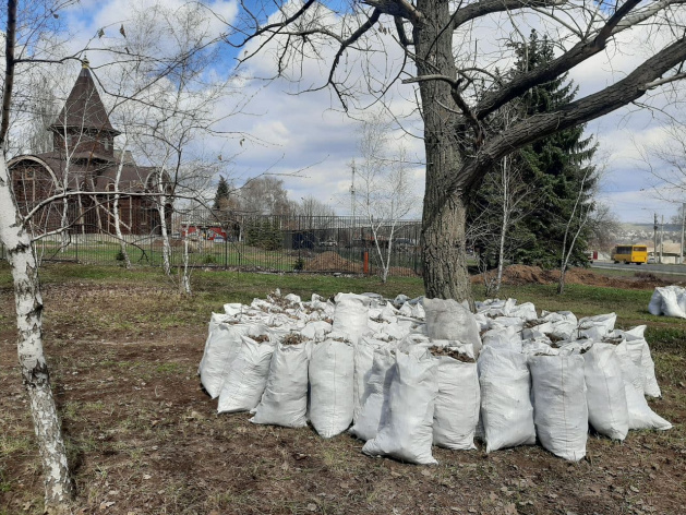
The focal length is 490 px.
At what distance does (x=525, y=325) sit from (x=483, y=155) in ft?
5.53

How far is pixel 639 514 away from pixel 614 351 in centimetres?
118

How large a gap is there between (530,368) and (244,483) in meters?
2.01

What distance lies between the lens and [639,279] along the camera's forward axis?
2015 cm

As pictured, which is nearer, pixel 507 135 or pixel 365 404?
pixel 365 404

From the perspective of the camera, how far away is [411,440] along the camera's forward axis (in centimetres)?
296

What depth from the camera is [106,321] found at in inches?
283

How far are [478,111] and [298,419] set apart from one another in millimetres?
3243

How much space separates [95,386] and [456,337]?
3.10 meters

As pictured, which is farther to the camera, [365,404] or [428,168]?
[428,168]

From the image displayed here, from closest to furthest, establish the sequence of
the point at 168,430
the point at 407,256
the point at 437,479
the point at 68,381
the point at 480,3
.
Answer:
the point at 437,479 → the point at 168,430 → the point at 68,381 → the point at 480,3 → the point at 407,256

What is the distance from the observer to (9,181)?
2297 millimetres

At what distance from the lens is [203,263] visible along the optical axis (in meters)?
17.3

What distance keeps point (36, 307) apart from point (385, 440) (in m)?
2.06

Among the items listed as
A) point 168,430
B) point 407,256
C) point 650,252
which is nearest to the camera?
point 168,430

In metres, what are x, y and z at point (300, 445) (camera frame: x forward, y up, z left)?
(3.23, -1.24, 0.28)

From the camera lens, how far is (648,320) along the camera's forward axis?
9.62 metres

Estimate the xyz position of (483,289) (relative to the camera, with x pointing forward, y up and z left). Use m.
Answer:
(14.24, -0.94, -4.09)

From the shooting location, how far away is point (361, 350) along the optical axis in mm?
3526

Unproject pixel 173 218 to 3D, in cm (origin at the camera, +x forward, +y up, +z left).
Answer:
(1035, 82, 358)

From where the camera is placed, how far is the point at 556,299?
1323cm

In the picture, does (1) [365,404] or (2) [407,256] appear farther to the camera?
(2) [407,256]

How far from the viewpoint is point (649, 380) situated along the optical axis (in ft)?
14.3
